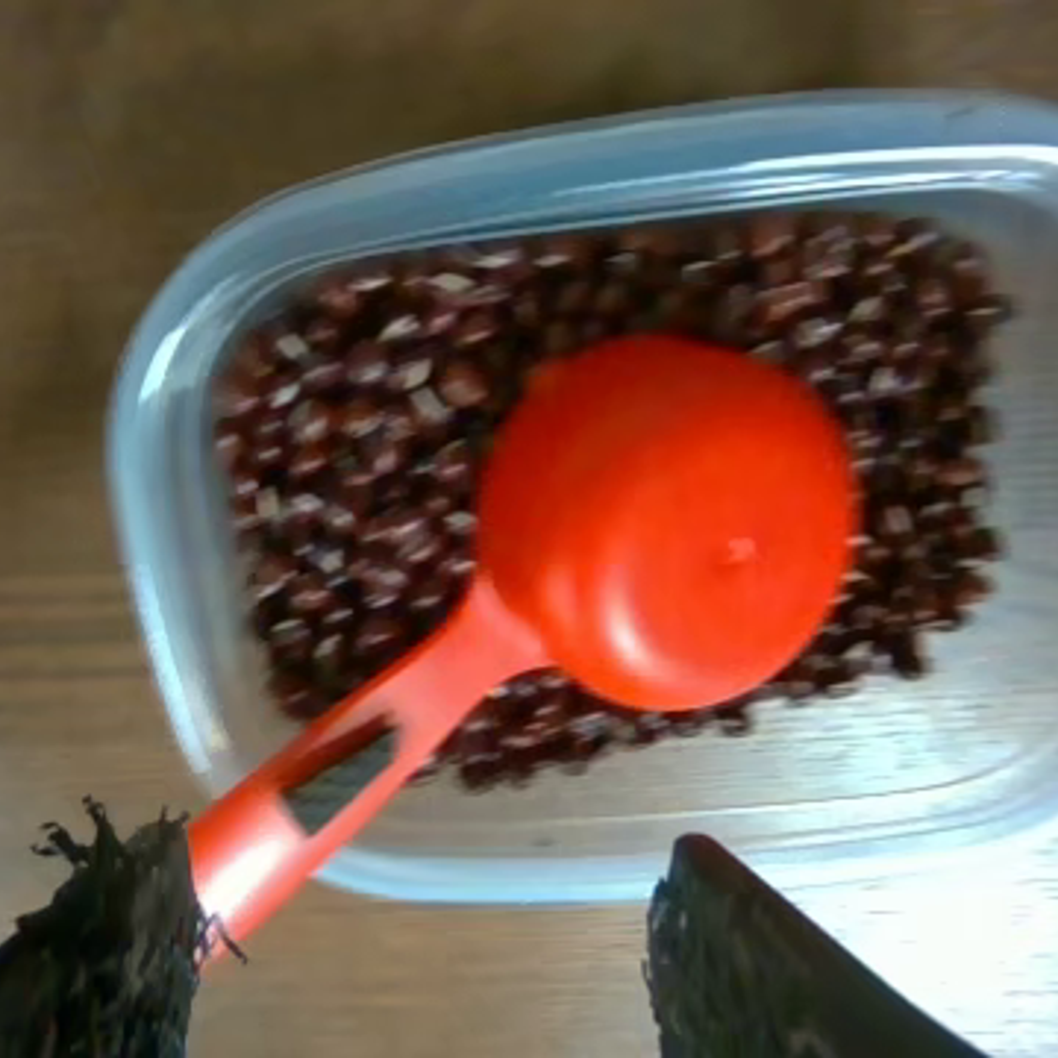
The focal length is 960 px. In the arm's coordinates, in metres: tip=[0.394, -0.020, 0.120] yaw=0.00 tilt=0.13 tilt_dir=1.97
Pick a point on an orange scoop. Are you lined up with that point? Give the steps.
Orange scoop: at (665, 489)
Going straight down, the gripper lands at: (459, 630)
Offset right in the picture ≈ 0.029 m
Offset up in the picture ≈ 0.026 m
Picture right, in the arm's axes = (cos(yaw), sin(yaw)) = (cos(0.00), sin(0.00)) = (1.000, 0.000)
Picture up, in the arm's axes = (-sin(yaw), cos(yaw)) = (0.000, 1.000)
Move = offset right × picture right + offset up × picture up = 0.029 × (1.000, 0.000) + 0.026 × (0.000, 1.000) = (0.029, 0.026) m
Goal = tip + move = (0.394, -0.020) + (0.029, 0.026) = (0.423, 0.006) m
Distance to move = √(0.029² + 0.026²) = 0.039 m
Lined up (within 0.02 m)? 0.039 ≥ 0.02, so no
